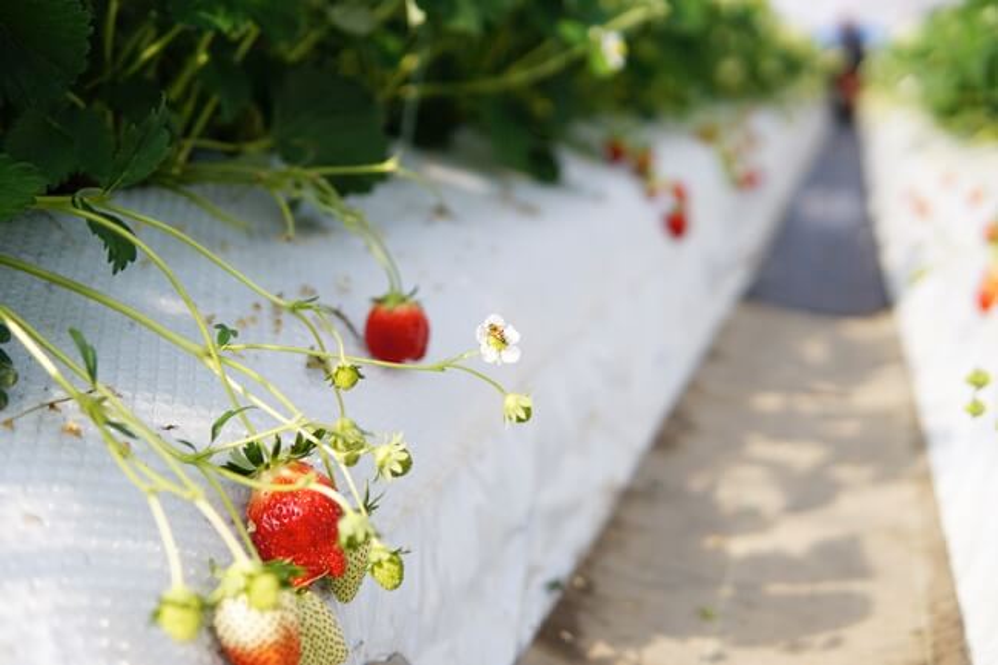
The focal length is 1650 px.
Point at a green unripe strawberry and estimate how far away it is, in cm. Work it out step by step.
Position in the image: (352, 575)
Edge pixels: (340, 601), (367, 541)
Span in pixels = √((367 - 340)² + (601 - 541)²) = 66 px
True span ≈ 2.4 cm
Depth = focal length × true span / span in pixels = 1650 × 2.4 / 66 = 60.0 cm
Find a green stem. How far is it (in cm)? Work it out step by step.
Position in the image: (178, 292)
Edge pixels: (72, 206), (254, 430)
Span in pixels = √((254 - 72)² + (430 - 206)²) = 289 px
True span ≈ 10.0 cm
Depth = focal length × true span / span in pixels = 1650 × 10.0 / 289 = 57.1 cm
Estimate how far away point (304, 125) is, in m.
0.779
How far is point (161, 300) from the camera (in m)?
0.665
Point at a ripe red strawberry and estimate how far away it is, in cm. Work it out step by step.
Position in the image: (297, 524)
Edge pixels: (267, 470), (324, 575)
Span in pixels = √((324 - 267)² + (575 - 470)²) = 119 px
True span ≈ 4.1 cm
Depth = focal length × true span / span in pixels = 1650 × 4.1 / 119 = 56.8 cm
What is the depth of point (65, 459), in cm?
56.9
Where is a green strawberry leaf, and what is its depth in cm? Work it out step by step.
Position in the image: (329, 125)
Edge pixels: (283, 85), (378, 178)
Span in pixels = √((378 - 283)² + (178 - 85)²) = 133 px
True span ≈ 6.4 cm
Depth = focal length × true span / span in pixels = 1650 × 6.4 / 133 = 79.4 cm
